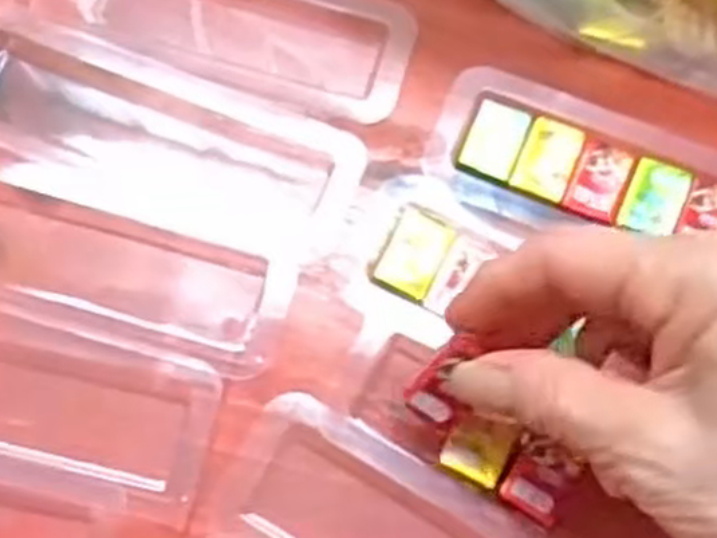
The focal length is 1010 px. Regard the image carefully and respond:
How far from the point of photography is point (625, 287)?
23.6 centimetres

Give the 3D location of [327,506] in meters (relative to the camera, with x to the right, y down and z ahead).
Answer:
(-0.009, 0.067, 0.290)

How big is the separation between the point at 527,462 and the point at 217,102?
5.80 inches

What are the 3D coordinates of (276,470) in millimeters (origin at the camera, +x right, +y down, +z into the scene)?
(-23, 57, 288)

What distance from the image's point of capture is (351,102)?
1.074 feet

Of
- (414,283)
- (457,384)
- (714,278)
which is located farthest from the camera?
(414,283)

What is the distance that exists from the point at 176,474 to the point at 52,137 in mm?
115

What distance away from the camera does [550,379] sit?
0.839ft

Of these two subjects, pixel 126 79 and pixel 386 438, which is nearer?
pixel 386 438

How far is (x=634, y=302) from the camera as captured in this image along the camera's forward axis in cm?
23.5

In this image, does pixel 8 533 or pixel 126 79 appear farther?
pixel 126 79

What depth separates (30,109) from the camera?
1.041 feet

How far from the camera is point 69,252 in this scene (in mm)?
304

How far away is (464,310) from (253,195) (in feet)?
0.278

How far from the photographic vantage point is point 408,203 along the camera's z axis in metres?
0.315

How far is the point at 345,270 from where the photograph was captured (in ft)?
1.012

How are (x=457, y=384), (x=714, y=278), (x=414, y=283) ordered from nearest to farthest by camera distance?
1. (x=714, y=278)
2. (x=457, y=384)
3. (x=414, y=283)

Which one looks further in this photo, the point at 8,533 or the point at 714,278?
the point at 8,533

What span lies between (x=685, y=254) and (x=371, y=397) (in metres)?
0.105

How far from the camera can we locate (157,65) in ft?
1.083

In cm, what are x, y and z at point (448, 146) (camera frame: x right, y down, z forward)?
(2.8, -3.8, 32.1)

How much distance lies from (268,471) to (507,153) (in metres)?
0.123
